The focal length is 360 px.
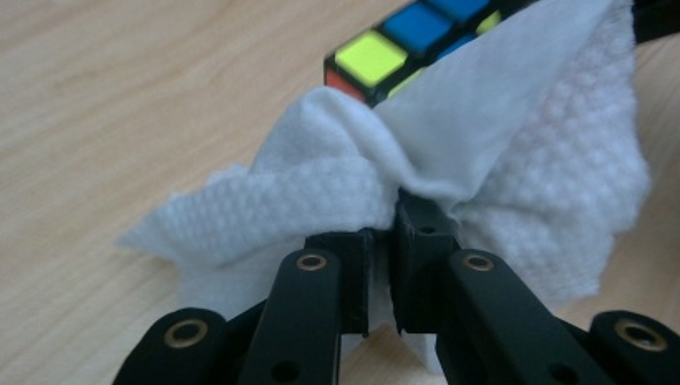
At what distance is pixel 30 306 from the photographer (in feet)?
0.390

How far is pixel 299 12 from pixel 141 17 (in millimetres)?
81

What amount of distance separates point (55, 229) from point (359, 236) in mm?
127

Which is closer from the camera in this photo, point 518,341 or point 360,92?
point 518,341

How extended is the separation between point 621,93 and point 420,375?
9.2cm

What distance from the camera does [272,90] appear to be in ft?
0.534

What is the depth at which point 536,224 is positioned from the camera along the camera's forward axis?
0.238ft

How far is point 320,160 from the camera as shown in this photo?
6.4cm

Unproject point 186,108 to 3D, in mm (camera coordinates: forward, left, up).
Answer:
(157, 67, 37)

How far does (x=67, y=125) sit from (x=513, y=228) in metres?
0.175

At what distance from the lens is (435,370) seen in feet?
0.353

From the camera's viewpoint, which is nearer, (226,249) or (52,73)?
(226,249)

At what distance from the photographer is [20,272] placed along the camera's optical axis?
0.406 feet

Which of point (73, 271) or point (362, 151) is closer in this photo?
point (362, 151)

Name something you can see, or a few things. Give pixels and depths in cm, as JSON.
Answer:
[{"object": "bunched white wipe", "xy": [505, 161], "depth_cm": 6.9}, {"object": "cube", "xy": [374, 57], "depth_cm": 9.4}]

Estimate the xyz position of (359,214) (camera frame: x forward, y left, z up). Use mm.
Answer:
(65, -3, -4)

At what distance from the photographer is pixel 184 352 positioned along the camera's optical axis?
49 mm

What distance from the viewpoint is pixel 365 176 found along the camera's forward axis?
65mm
